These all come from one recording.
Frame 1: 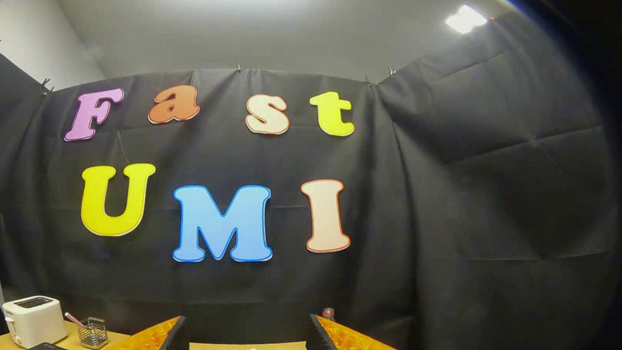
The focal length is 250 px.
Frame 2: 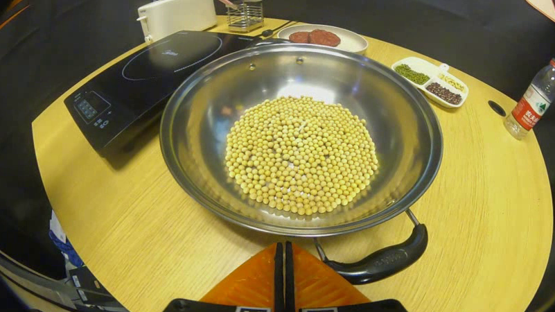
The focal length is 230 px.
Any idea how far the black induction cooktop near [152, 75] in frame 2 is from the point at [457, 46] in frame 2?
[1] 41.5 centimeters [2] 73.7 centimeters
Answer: [2]
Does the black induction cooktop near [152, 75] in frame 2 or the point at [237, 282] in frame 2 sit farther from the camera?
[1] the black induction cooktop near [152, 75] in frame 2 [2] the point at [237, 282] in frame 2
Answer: [1]
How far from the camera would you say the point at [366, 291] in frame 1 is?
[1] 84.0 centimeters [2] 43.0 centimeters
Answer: [1]
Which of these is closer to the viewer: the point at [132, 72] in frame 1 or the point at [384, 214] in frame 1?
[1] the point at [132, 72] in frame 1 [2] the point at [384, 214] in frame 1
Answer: [2]
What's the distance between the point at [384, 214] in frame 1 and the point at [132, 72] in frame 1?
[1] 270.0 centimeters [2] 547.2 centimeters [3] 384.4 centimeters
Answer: [1]
